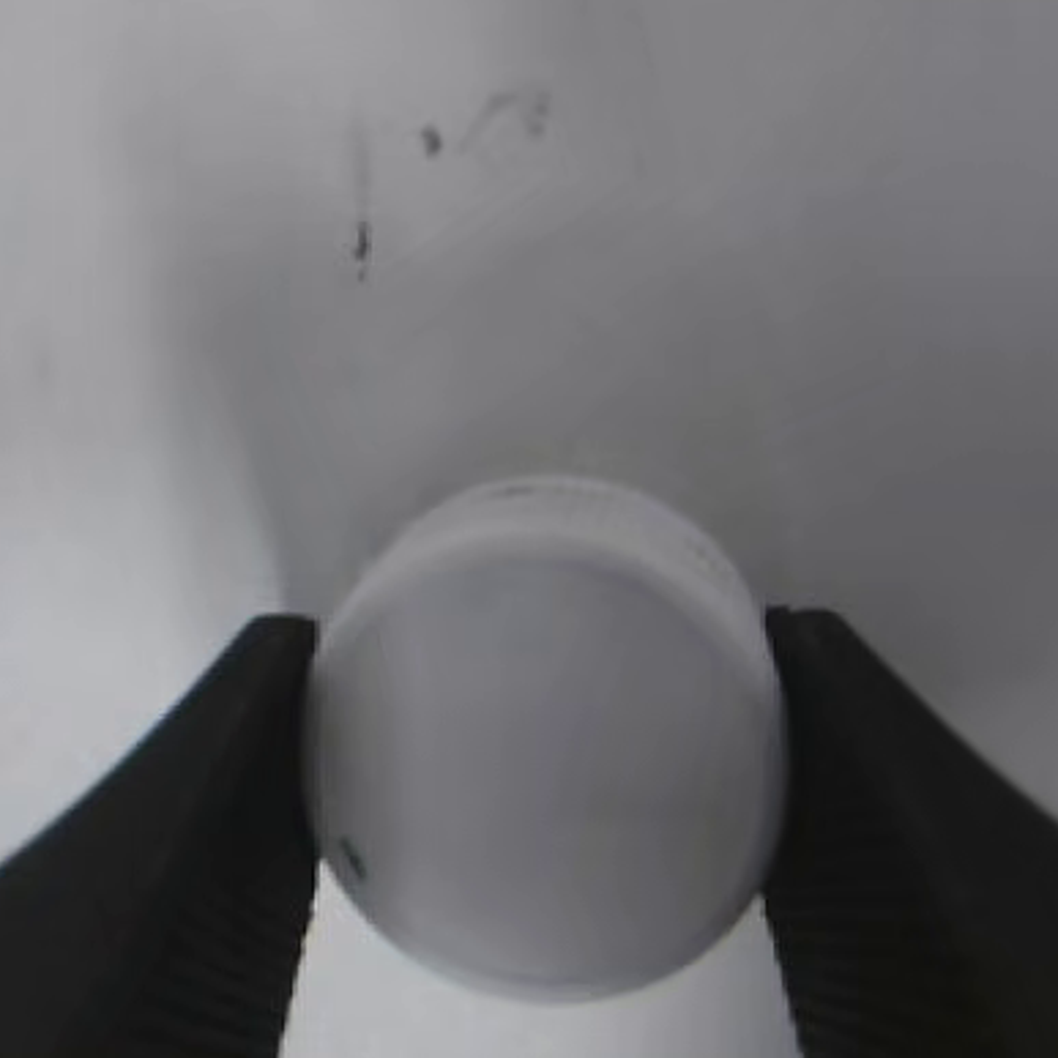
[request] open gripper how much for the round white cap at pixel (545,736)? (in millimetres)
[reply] 38
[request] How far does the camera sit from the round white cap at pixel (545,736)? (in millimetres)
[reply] 106
